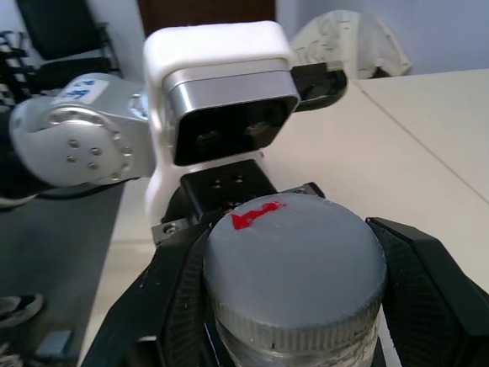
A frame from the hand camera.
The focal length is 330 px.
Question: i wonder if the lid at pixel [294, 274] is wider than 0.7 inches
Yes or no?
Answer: yes

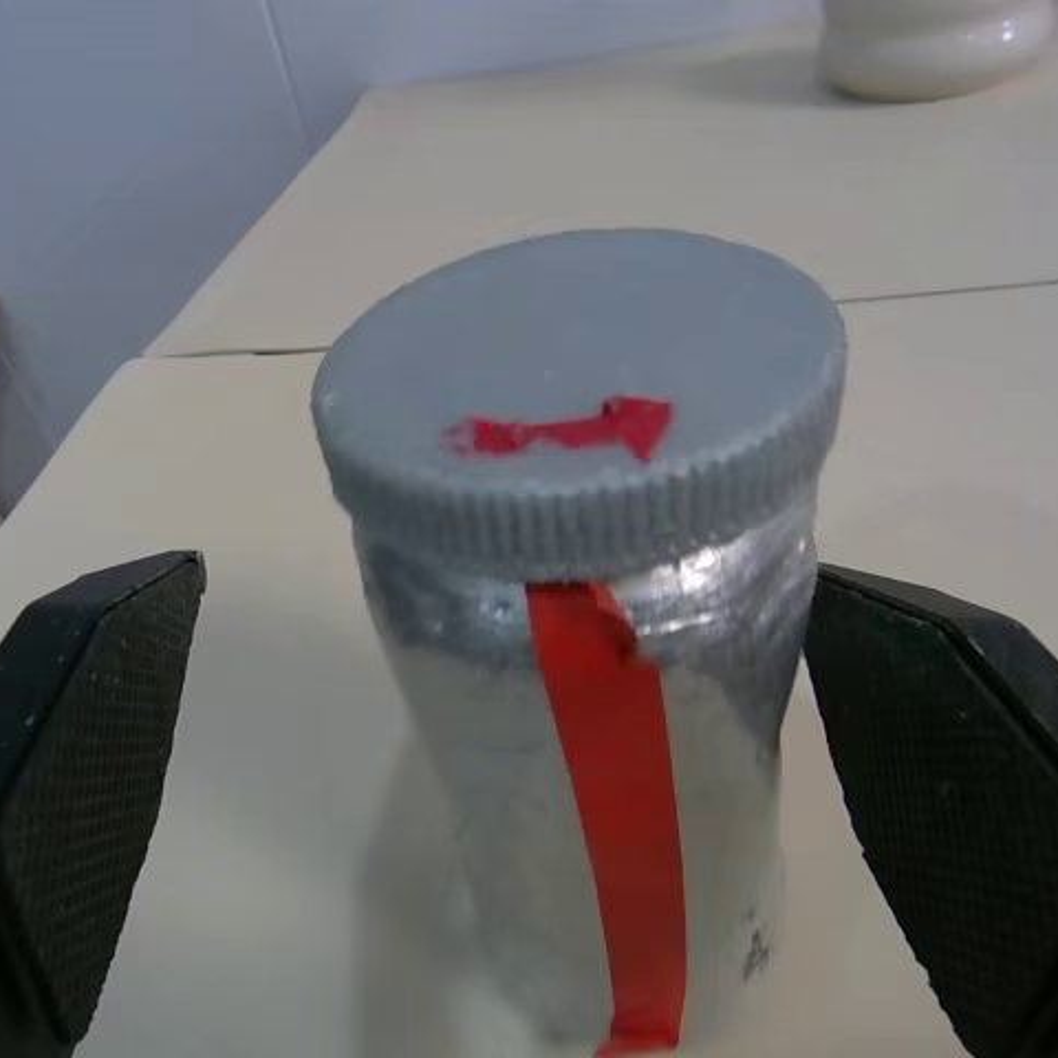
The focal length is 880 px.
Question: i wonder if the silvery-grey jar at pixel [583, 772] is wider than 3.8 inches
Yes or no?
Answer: no

